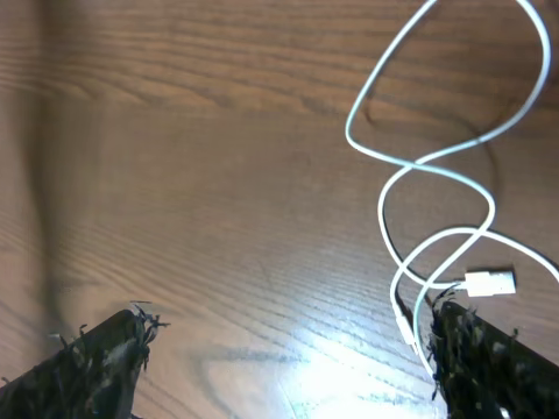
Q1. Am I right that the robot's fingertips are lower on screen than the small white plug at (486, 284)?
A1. Yes.

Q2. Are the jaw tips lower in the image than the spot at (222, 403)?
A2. No.

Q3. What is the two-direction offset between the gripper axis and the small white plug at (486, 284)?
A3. Go 12.5 cm to the right and 6.7 cm down.

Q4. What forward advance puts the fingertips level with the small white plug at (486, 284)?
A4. About 11.8 cm along the axis.

